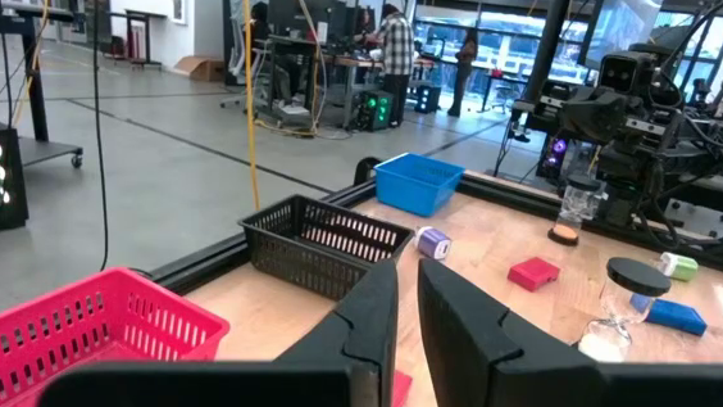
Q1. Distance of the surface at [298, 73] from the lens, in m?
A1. approx. 4.266 meters

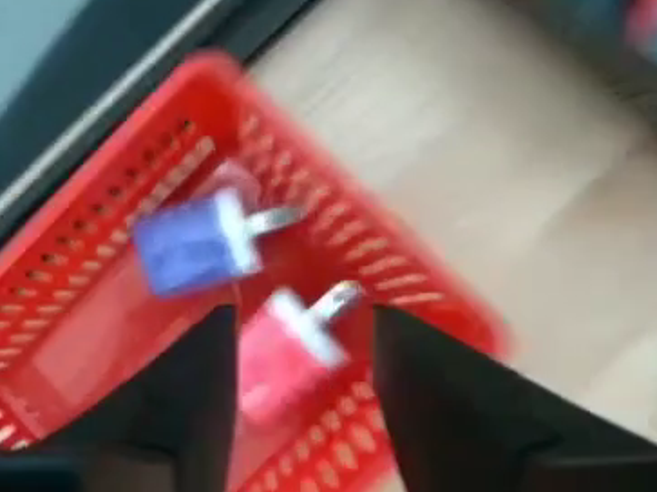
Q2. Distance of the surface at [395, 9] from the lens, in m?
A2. approx. 0.210 meters

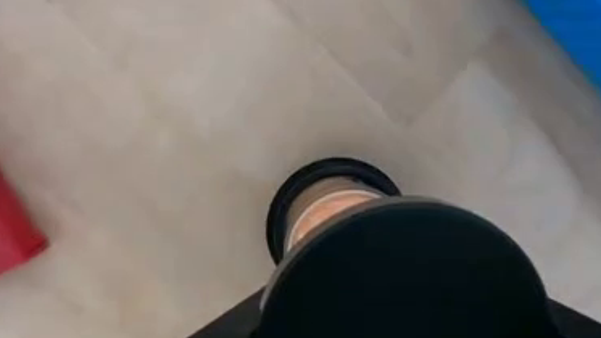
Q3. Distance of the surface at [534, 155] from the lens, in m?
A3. approx. 0.171 meters

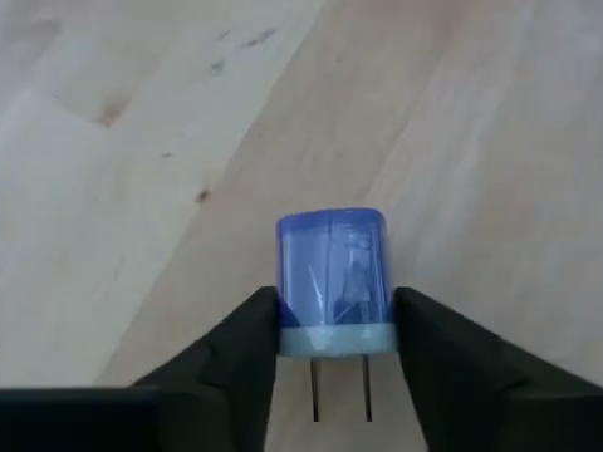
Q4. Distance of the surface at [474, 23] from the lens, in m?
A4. approx. 0.142 meters

